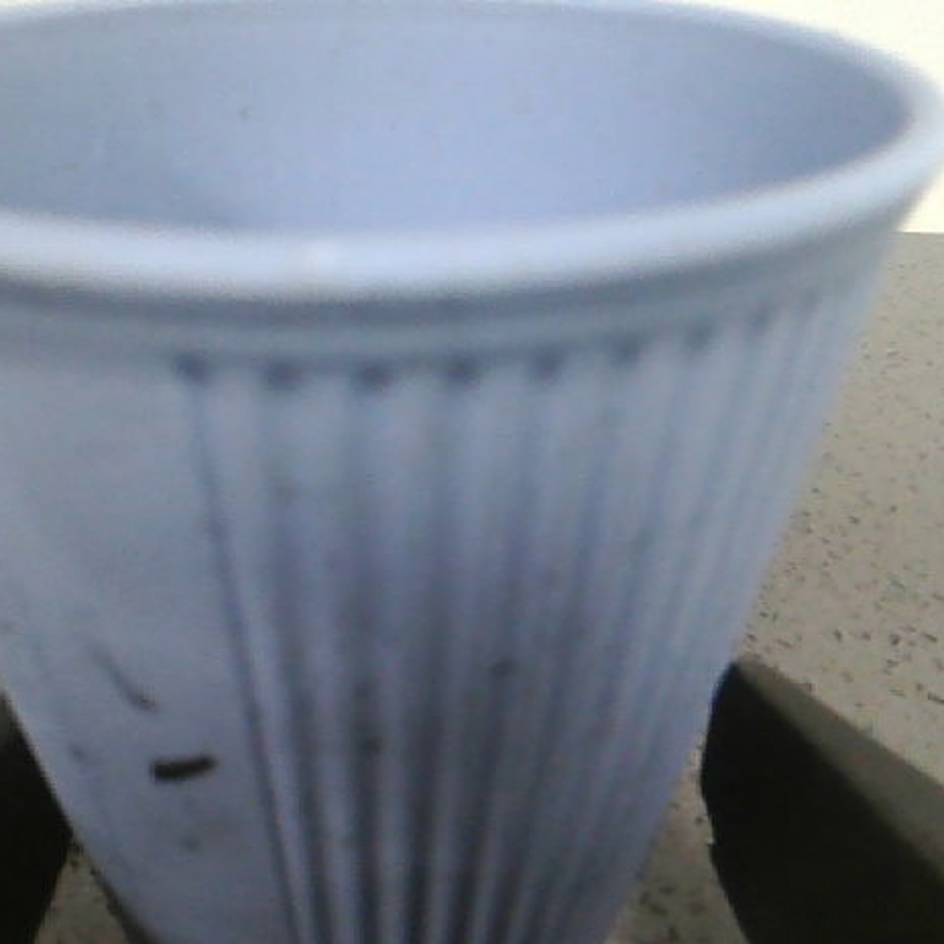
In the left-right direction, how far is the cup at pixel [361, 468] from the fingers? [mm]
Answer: left: 4 mm
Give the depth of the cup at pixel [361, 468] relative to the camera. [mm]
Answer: about 55 mm
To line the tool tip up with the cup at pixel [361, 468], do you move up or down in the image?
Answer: up
